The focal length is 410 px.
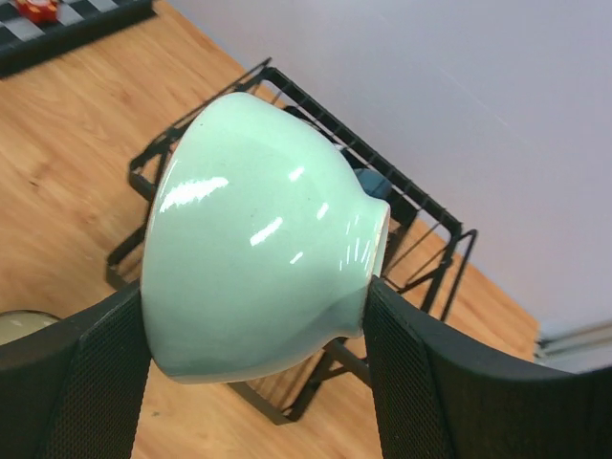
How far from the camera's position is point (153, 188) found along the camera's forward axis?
30.5 cm

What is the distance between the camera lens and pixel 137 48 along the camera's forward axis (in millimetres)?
687

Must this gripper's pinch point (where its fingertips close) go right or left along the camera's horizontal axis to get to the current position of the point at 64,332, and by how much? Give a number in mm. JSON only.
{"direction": "left", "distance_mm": 37}

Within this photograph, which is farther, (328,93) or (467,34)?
(328,93)

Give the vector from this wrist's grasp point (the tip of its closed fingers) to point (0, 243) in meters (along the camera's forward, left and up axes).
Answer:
(0.306, 0.342, 0.002)

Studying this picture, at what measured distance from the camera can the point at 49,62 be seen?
59.5 cm

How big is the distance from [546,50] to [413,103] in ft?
0.62

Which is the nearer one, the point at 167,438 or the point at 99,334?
the point at 99,334

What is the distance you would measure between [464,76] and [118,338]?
63.2 centimetres

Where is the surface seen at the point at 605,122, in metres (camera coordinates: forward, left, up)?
(0.565, -0.393, 0.141)

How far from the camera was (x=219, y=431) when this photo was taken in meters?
0.47

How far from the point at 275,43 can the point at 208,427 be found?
620 mm

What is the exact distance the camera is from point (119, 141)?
0.59 meters

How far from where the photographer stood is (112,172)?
561 mm

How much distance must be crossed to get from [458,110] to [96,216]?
55.0 centimetres

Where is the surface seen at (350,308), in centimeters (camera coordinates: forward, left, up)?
(13.9, -1.5, -2.6)

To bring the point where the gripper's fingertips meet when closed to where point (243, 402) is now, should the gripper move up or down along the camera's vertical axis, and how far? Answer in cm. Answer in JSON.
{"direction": "down", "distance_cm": 19.2}

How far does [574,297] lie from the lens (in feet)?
2.46

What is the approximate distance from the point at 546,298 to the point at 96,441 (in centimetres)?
84.6

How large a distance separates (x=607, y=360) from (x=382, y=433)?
0.79 m

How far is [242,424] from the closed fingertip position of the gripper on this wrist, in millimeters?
405

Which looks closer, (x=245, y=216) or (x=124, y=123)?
(x=245, y=216)

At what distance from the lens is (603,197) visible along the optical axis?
0.62 meters

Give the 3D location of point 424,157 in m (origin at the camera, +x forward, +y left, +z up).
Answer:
(0.725, -0.202, 0.125)

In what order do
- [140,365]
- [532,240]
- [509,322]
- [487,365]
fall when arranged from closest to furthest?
[487,365] < [140,365] < [532,240] < [509,322]

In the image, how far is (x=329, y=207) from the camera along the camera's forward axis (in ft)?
0.44

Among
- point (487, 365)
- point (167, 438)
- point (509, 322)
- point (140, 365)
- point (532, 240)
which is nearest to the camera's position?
point (487, 365)
